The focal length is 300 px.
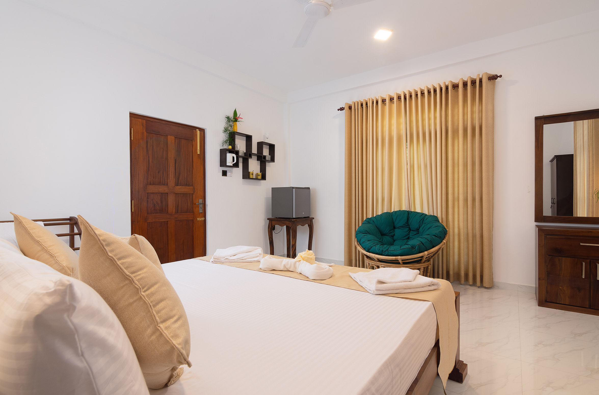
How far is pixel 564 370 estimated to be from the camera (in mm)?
1789

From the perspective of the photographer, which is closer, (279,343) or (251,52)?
(279,343)

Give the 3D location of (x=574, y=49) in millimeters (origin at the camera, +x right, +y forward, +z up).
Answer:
(2859, 3096, 1539)

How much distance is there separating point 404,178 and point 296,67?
2131 mm

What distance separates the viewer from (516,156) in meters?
3.36

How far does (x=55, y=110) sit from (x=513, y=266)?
484 cm

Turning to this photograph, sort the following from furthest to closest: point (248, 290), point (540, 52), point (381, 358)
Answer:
point (540, 52)
point (248, 290)
point (381, 358)

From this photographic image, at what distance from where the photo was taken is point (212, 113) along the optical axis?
3.98 m

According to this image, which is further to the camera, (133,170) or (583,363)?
(133,170)

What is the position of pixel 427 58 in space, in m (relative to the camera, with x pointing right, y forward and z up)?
(1.65, 3.82, 1.79)

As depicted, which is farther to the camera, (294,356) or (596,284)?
(596,284)

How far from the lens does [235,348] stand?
101 cm

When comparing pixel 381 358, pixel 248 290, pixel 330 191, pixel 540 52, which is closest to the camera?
pixel 381 358

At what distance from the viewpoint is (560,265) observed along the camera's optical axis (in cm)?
274

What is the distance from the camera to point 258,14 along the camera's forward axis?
2941 mm

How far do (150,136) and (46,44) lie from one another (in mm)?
1116

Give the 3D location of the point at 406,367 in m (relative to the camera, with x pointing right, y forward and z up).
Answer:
(0.37, 1.03, -0.59)

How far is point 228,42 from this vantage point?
11.4ft

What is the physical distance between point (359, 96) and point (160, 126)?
2783mm

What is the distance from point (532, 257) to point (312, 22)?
10.9 feet

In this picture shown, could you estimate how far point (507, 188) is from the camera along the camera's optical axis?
3.40 m

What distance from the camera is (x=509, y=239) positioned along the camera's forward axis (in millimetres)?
3389

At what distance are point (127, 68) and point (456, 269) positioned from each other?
14.1 feet
